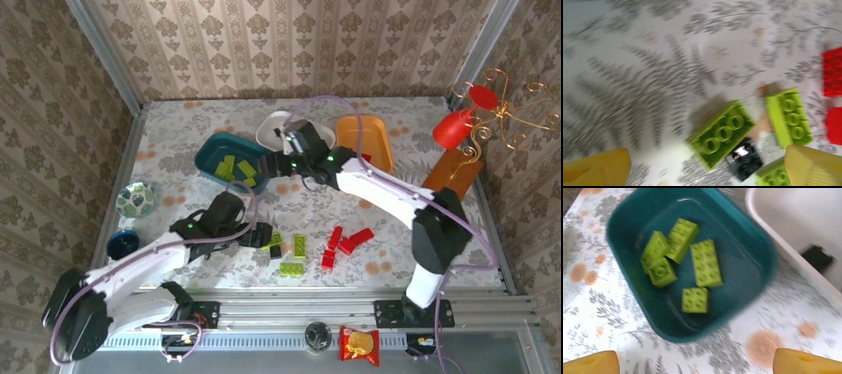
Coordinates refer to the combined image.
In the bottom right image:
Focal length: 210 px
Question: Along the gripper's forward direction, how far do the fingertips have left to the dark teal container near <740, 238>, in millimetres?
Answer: 217

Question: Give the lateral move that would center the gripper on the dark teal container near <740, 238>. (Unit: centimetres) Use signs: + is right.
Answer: 6.5

